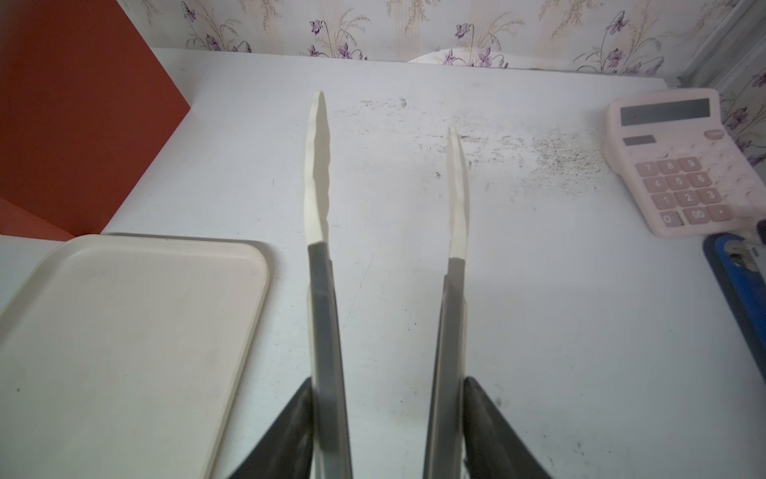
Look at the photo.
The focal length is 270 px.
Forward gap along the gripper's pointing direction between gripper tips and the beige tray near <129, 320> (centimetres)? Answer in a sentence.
The forward offset of the beige tray near <129, 320> from the gripper's fingertips along the gripper's pointing direction is 11.4 centimetres.
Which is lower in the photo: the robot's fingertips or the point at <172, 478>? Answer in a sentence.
The point at <172, 478> is lower in the photo.
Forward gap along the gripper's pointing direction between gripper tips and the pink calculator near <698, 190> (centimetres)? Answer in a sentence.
The axial distance from the jaws to the pink calculator near <698, 190> is 19.1 centimetres.
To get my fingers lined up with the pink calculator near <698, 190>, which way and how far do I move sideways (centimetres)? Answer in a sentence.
The side offset from the fingertips to the pink calculator near <698, 190> works out to 30.2 centimetres to the right.
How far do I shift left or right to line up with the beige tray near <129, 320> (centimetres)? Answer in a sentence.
In the left-right direction, the beige tray near <129, 320> is displaced from the claw by 22.4 centimetres to the left.
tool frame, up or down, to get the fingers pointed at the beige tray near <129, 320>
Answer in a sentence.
To aim directly at the beige tray near <129, 320>, the end effector must shift, in its own frame, down.
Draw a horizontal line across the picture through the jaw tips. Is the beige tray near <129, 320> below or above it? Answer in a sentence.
In the picture, the beige tray near <129, 320> is above the jaw tips.
